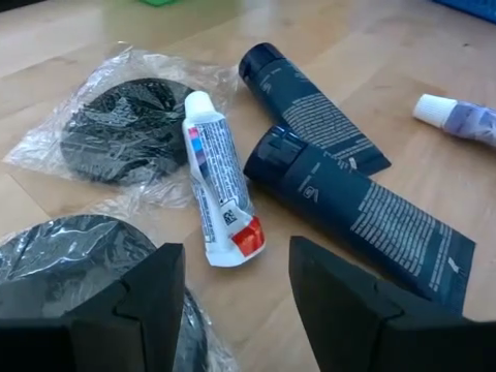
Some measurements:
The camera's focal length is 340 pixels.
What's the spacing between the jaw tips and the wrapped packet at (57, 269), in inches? Something like 2.5 inches.
